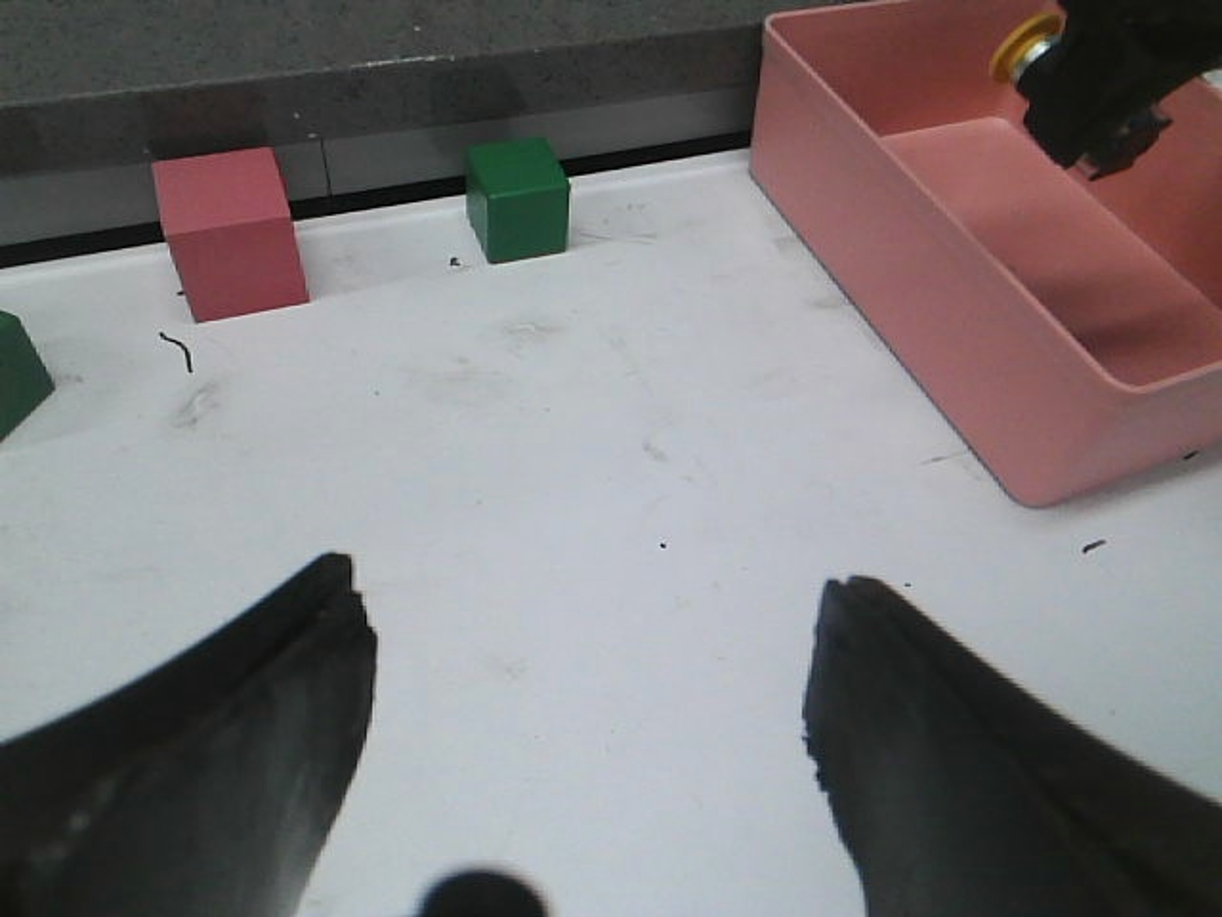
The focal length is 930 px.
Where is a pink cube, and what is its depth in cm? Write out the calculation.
Pixel: (226, 224)
Opposite edges: (212, 156), (246, 313)
Apparent size = √((246 − 212)² + (313 − 156)²) = 161 px
True size ≈ 8.1 cm
Depth = focal length × true size / apparent size = 930 × 8.1 / 161 = 46.8 cm
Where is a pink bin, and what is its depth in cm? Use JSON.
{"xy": [1062, 262], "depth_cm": 59.1}
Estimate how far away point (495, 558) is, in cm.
42.4
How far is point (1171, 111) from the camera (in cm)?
57.9
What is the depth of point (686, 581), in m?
0.425
